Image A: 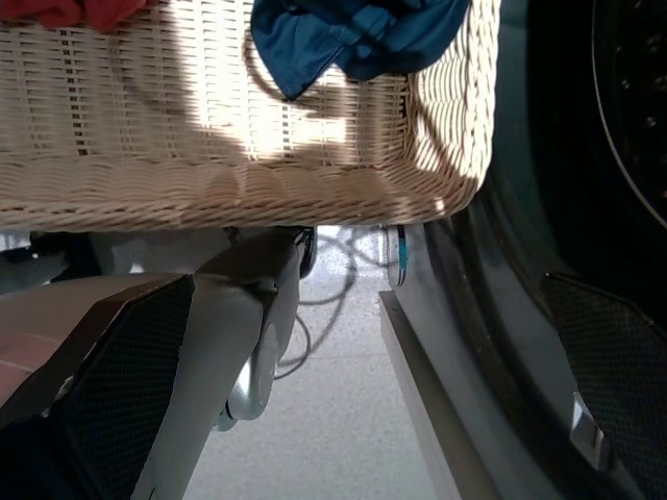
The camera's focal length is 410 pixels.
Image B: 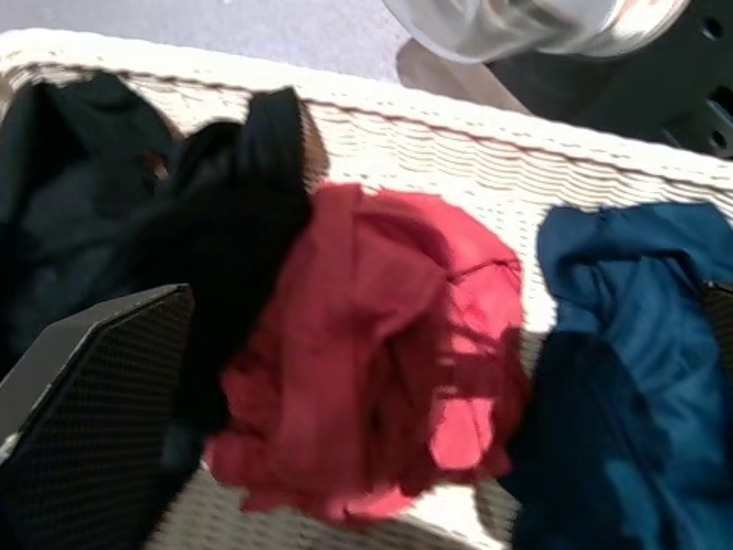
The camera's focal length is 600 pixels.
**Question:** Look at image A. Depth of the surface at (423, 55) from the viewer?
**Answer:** The surface at (423, 55) sits about 19.1 centimetres away.

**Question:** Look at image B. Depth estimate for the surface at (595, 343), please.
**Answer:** Maybe 26.8 centimetres.

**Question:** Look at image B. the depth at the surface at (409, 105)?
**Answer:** About 25.9 centimetres.

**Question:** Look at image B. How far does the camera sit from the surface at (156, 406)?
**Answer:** Its depth is about 9.4 centimetres.

